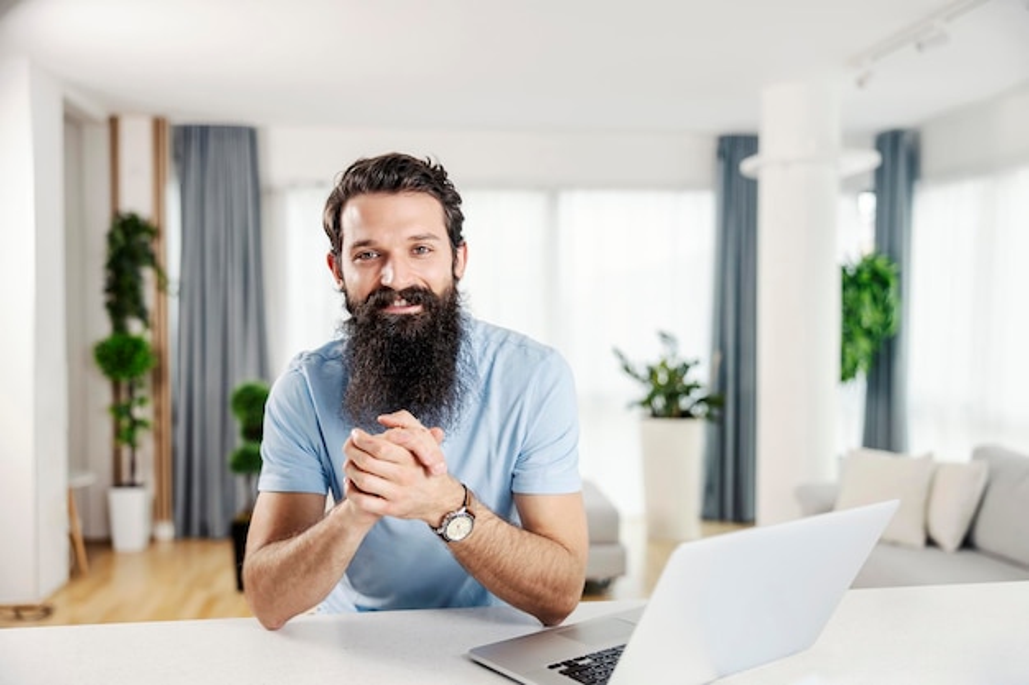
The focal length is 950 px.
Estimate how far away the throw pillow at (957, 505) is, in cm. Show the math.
Opposite edges: (974, 459), (944, 550)
Actual span ≈ 37.3 cm
Span in pixels = √((974 − 944)² + (550 − 459)²) = 96 px
Depth = focal length × actual span / span in pixels = 950 × 37.3 / 96 = 369.1 cm
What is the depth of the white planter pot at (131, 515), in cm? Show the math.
Opposite edges: (127, 486), (131, 552)
Actual span ≈ 37.8 cm
Span in pixels = √((131 − 127)² + (552 − 486)²) = 66 px
Depth = focal length × actual span / span in pixels = 950 × 37.8 / 66 = 544.1 cm
